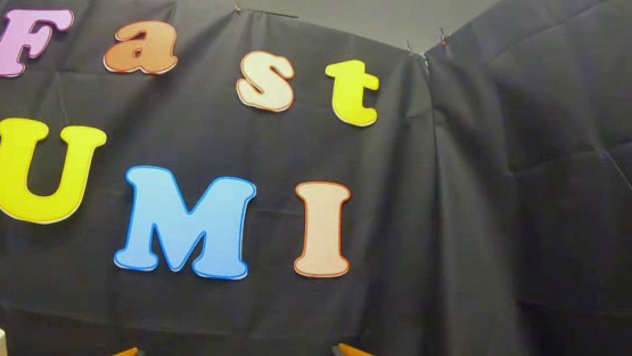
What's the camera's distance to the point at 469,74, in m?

1.182 m

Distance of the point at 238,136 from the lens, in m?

1.039 m

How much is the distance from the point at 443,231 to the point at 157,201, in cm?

78.0 cm

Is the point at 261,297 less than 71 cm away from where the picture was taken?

no

